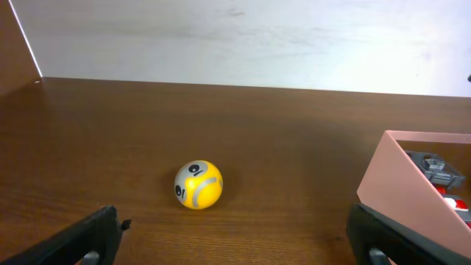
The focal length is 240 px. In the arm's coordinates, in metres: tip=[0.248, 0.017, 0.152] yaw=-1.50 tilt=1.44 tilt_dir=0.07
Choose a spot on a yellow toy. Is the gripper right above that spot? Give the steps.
Yellow toy: pixel (199, 179)
Spot straight below the gripper: below the picture
Gap right in the picture ≈ -0.039 m
Gap up in the picture ≈ 0.137 m
Picture right, in the arm's axes = (cos(yaw), sin(yaw)) = (cos(-1.50), sin(-1.50)) = (0.071, -0.997)
Picture up, in the arm's axes = (-sin(yaw), cos(yaw)) = (0.997, 0.071)
Move = gap right * picture right + gap up * picture up = -0.039 * (0.071, -0.997) + 0.137 * (0.997, 0.071) = (0.134, 0.049) m
Goal = tip + move = (0.248, 0.017) + (0.134, 0.049) = (0.382, 0.066) m
Distance to move = sqrt(0.134^2 + 0.049^2) = 0.143 m
Lined up (within 0.02 m)? 0.143 >= 0.02, so no
